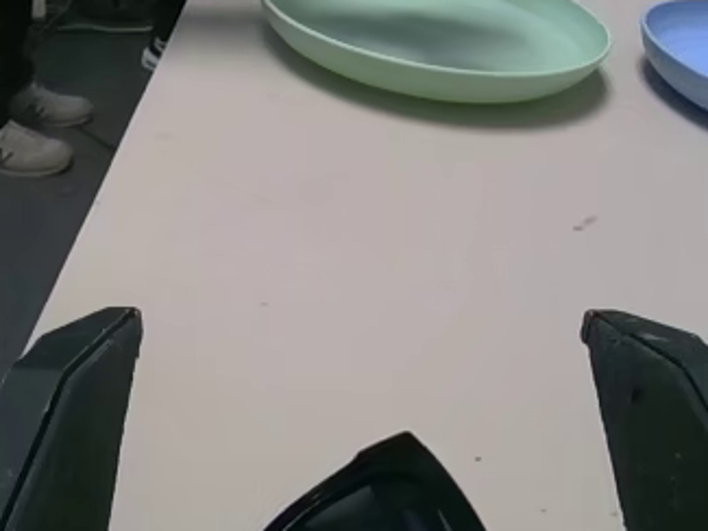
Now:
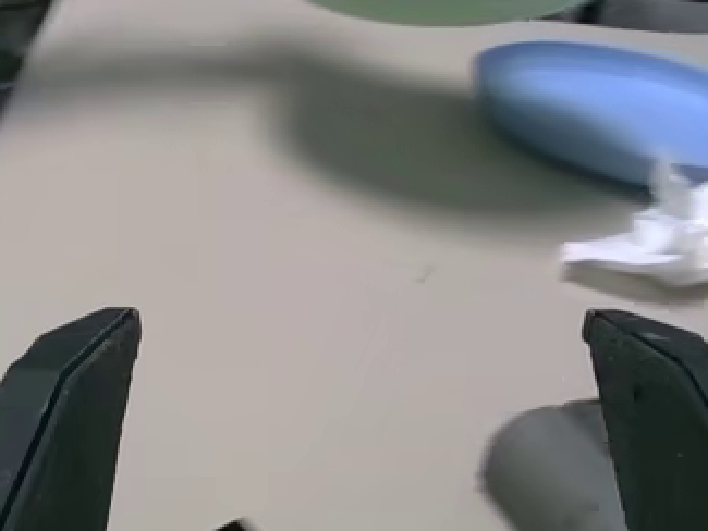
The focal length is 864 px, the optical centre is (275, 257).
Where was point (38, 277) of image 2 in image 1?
[208, 195]
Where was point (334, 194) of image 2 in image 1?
[496, 140]
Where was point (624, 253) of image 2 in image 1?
out of view
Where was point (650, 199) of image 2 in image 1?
out of view
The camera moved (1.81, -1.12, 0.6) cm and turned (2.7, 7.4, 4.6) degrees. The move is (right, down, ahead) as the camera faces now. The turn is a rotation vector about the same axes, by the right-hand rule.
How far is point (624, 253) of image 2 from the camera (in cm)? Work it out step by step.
Same point in image 1: out of view, so can't triangulate
Depth by eye ≈ 36.6 cm
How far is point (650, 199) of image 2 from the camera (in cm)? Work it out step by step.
Same point in image 1: out of view, so can't triangulate
Depth by eye ≈ 43.6 cm
